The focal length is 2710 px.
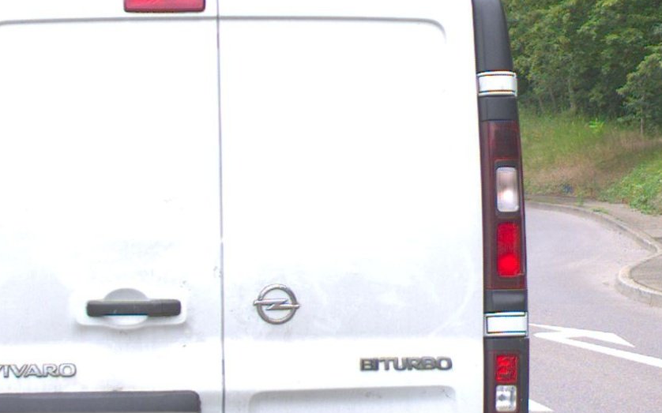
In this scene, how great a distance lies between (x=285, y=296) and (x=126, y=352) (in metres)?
0.46

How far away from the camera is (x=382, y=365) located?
7.50 m

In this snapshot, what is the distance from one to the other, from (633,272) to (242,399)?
21330mm

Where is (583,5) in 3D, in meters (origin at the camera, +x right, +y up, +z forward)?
(5.08, 4.04, 54.40)

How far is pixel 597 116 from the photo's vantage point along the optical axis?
66.1m

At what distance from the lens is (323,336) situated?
7447 mm

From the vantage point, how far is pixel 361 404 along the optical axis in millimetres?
7476

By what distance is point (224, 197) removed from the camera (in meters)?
7.45

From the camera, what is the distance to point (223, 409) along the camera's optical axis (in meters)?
7.44

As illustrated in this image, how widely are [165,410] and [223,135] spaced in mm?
765

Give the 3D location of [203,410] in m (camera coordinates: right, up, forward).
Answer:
(-0.36, -0.57, 7.59)

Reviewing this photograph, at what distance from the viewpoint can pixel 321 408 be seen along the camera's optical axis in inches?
293

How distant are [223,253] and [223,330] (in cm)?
21

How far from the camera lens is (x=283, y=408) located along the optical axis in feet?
24.4

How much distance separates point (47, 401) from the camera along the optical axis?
7418 millimetres

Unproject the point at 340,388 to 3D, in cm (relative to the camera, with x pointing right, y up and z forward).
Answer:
(3, -50, 748)
